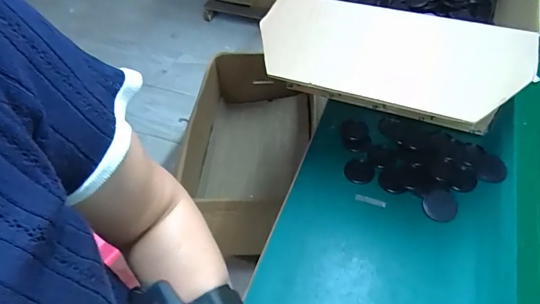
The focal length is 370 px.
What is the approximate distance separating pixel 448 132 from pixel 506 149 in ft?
0.331

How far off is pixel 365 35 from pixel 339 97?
0.136 meters

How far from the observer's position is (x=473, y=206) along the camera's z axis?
582 millimetres

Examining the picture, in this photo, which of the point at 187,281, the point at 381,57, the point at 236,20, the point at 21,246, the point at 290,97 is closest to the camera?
the point at 21,246

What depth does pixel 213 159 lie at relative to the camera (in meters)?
1.471

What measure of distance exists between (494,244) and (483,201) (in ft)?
0.246

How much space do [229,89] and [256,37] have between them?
0.716 meters

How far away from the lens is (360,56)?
2.203 ft

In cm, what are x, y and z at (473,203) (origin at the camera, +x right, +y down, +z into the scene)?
(32.5, 8.2, 58.6)

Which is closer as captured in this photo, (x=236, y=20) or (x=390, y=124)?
(x=390, y=124)

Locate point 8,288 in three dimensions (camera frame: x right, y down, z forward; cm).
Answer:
(-10.3, 5.4, 14.5)

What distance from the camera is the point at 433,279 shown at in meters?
0.522

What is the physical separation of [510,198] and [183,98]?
5.086 ft

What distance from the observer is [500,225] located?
55.7cm

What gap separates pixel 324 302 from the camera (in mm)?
511

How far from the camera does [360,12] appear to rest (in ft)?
1.928

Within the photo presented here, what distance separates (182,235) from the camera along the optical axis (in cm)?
32.2

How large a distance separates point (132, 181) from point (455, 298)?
453 millimetres

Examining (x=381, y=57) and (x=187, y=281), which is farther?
(x=381, y=57)

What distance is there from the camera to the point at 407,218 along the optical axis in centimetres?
58.3

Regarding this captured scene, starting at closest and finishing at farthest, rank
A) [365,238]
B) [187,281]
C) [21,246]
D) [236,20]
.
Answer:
1. [21,246]
2. [187,281]
3. [365,238]
4. [236,20]

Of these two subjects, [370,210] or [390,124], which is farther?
[390,124]

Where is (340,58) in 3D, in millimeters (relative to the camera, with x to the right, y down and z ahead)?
(134, -177, 695)
